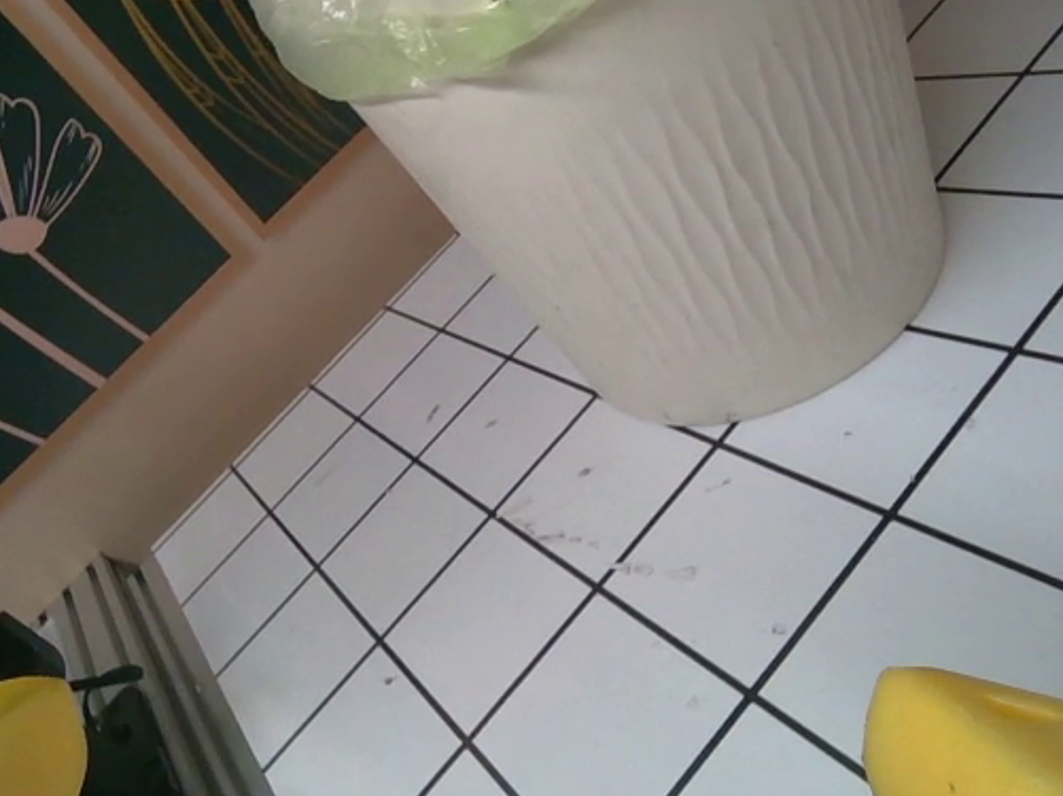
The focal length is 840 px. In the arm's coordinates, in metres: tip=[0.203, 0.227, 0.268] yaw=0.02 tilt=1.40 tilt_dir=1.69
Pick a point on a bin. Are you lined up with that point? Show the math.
Bin: pixel (709, 166)
Spot straight below the gripper: below the picture
Offset right in the picture ≈ 0.061 m
Offset up in the picture ≈ 0.267 m
Picture right, in the arm's axes = (cos(yaw), sin(yaw)) = (cos(0.02), sin(0.02)) = (1.000, 0.020)
Picture up, in the arm's axes = (-sin(yaw), cos(yaw)) = (-0.020, 1.000)
Move = offset right × picture right + offset up × picture up = 0.061 × (1.000, 0.020) + 0.267 × (-0.020, 1.000) = (0.056, 0.268) m
New position = tip + move = (0.203, 0.227) + (0.056, 0.268) = (0.259, 0.495) m
Length of the move = √(0.056² + 0.268²) = 0.274 m
Lined up (within 0.02 m)? 0.274 ≥ 0.02, so no
